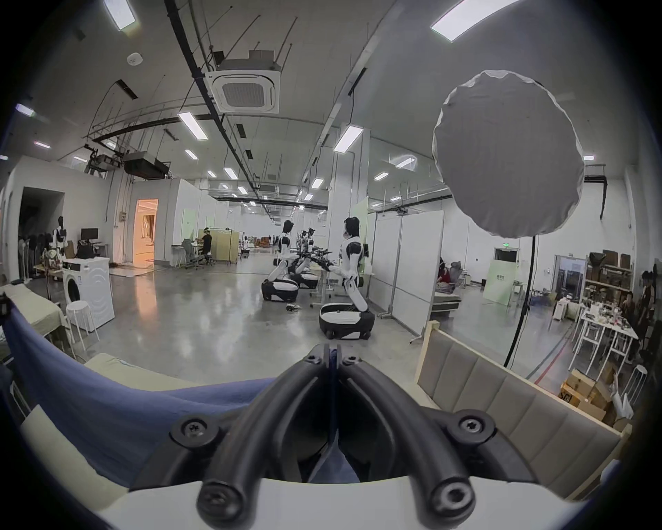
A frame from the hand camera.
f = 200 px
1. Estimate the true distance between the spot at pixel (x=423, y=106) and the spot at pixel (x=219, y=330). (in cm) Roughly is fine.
Somewhere around 672 centimetres.
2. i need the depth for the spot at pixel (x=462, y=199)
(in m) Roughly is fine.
Looks like 0.87 metres.
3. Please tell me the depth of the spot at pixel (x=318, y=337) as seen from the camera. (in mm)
Its depth is about 2465 millimetres.
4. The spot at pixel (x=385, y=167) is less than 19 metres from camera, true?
Yes
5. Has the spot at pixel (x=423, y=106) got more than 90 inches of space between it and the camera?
Yes
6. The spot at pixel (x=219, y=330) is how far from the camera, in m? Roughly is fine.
Maybe 2.26 metres.
